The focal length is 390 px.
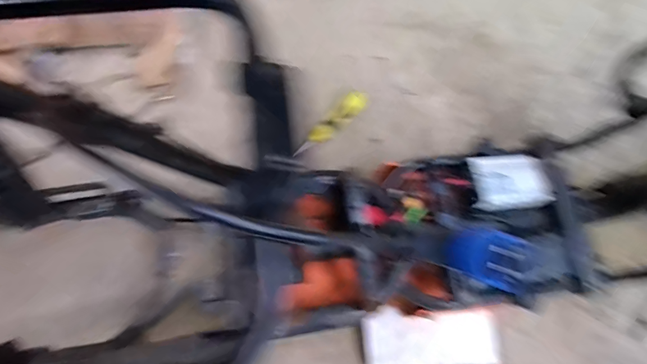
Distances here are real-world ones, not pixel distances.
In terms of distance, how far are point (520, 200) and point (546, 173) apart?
0.228ft

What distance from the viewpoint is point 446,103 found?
0.711 metres

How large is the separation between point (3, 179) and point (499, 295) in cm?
68.6

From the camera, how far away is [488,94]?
0.713m

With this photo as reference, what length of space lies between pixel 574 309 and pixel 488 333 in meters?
0.159

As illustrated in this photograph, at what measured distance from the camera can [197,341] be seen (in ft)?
1.281

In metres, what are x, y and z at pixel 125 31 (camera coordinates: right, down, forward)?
(-0.349, -0.266, 0.683)

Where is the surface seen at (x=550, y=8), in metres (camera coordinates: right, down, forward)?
(0.421, -0.322, 0.717)

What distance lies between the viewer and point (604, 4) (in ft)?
2.327

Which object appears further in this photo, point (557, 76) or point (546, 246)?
point (557, 76)

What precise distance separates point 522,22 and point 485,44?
7.8 centimetres

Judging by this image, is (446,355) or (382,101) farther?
(382,101)

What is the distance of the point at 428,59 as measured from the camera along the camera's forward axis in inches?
28.41

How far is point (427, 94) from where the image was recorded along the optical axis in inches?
28.05

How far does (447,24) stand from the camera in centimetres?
72.7

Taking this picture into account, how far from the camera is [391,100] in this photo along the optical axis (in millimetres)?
703

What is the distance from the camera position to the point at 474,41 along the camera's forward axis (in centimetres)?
72.4

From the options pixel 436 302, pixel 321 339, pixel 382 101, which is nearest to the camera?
pixel 436 302

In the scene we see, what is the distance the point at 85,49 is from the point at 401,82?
0.584m

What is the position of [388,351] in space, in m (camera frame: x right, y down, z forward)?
(0.092, 0.241, 0.551)

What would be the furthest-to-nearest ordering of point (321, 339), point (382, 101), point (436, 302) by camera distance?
point (382, 101) > point (321, 339) > point (436, 302)

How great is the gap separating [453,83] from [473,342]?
1.462ft

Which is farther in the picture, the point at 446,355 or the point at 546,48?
the point at 546,48
